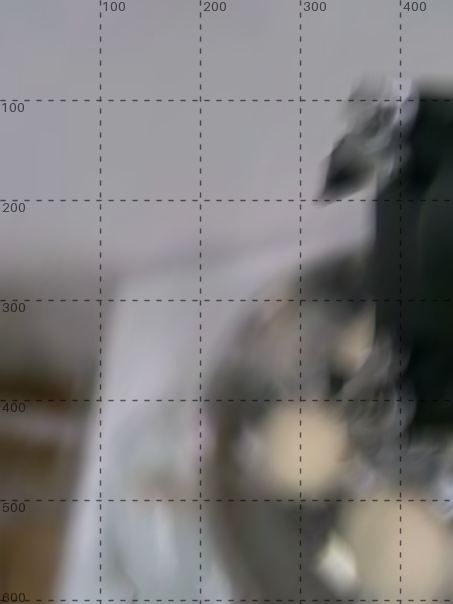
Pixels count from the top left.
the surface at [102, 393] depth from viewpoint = 71.2 centimetres
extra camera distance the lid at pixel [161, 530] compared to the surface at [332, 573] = 25.7 centimetres
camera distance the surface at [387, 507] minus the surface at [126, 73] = -9.9 centimetres
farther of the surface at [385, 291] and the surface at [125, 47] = the surface at [125, 47]
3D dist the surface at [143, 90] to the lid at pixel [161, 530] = 53.5 centimetres
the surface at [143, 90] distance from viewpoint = 43.8 centimetres
